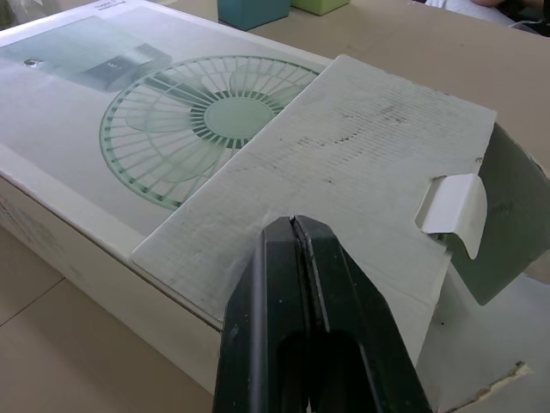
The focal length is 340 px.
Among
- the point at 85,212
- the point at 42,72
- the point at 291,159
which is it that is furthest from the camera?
the point at 42,72

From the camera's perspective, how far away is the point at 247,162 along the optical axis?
0.410 feet

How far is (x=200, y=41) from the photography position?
0.609 feet

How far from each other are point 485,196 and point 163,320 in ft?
0.390

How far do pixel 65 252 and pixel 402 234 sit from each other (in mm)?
127

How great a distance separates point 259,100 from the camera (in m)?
0.152

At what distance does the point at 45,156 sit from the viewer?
12.2cm

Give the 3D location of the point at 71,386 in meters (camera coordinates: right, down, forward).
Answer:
(-0.086, 0.076, 0.142)

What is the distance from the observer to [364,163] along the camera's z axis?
0.128m

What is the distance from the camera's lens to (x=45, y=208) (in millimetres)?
109

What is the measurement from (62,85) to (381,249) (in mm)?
152

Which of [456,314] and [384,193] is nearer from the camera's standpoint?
[384,193]

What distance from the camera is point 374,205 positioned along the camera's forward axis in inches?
4.50

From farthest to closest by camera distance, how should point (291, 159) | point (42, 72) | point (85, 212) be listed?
1. point (42, 72)
2. point (291, 159)
3. point (85, 212)

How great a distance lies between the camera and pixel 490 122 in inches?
5.78

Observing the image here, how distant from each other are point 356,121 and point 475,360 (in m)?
0.125

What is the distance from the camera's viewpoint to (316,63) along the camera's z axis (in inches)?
7.00

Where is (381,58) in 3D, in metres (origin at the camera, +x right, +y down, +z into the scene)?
(0.118, -0.165, 0.376)

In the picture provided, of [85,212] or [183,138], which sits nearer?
[85,212]

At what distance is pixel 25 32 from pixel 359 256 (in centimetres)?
20.7

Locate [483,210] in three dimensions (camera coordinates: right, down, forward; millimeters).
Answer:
(72, 1, 117)

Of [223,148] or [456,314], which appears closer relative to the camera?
[223,148]
